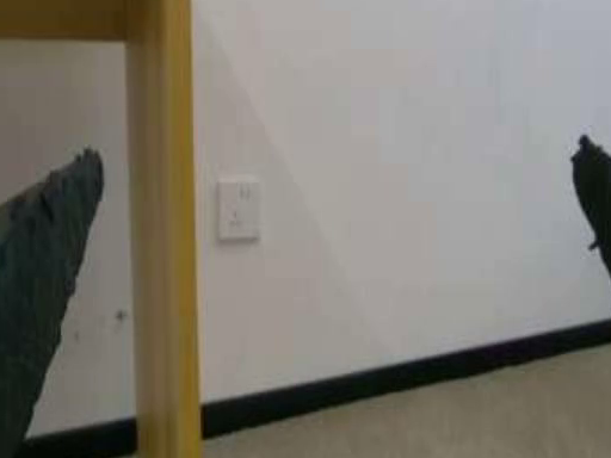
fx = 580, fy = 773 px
<question>i wonder if the wall socket at 238,209 is wider than 200 mm</question>
<answer>No</answer>
<question>Not the pixel distance, the real one: how far is the wall socket at 238,209 from the desk leg at 170,223?</question>
<answer>About 512 mm.</answer>
<question>Which sits in front relative to the camera, the desk leg at 170,223 or the wall socket at 238,209?</question>
<answer>Going with the desk leg.</answer>
